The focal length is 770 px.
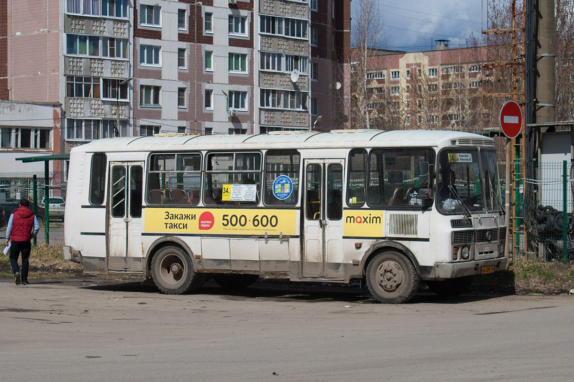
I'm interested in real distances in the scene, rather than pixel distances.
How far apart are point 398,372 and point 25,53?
57.6 meters

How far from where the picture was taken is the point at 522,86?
34.6 meters

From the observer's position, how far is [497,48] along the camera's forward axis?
35969 mm

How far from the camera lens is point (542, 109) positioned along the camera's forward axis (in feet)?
58.1

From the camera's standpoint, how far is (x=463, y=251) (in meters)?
12.4

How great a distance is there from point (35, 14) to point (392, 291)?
5315 centimetres

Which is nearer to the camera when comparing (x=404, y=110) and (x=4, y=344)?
(x=4, y=344)

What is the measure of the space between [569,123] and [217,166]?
713 centimetres

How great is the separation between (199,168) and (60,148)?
45.7 m

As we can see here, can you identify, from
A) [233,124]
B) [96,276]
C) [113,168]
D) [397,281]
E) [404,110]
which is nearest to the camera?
[397,281]

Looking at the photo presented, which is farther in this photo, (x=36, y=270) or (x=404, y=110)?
(x=404, y=110)

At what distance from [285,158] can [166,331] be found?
4.57 meters

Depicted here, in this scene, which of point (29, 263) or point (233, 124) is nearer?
point (29, 263)

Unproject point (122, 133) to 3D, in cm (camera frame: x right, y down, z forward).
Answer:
(-1292, -453, 6075)

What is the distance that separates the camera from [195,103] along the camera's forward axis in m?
64.8

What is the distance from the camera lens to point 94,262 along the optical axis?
15312mm

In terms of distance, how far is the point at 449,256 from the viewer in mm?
12188

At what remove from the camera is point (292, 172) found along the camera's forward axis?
1367cm

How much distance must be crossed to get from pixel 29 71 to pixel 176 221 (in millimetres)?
49003

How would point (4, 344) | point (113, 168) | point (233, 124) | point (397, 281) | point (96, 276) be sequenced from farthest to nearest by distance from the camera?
point (233, 124) → point (96, 276) → point (113, 168) → point (397, 281) → point (4, 344)

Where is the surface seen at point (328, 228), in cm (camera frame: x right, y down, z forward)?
(71, 65, 1319)

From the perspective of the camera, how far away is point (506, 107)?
48.0ft

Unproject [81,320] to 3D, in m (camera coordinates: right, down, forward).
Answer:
(-3.02, 1.90, 11.32)
